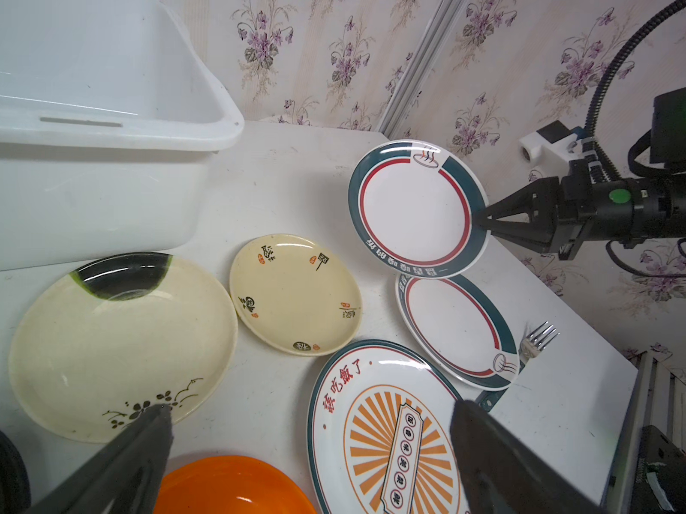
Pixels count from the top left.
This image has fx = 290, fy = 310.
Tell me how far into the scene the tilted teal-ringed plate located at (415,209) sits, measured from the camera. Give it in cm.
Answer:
Roughly 37 centimetres.
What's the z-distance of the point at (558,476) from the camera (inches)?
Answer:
Depth: 3 inches.
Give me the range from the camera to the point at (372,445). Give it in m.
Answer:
0.26 metres.
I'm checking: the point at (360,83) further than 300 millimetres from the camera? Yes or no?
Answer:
yes
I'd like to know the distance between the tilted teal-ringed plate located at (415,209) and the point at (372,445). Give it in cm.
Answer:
Best guess: 25 centimetres.
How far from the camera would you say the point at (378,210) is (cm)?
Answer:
Close to 35 centimetres.
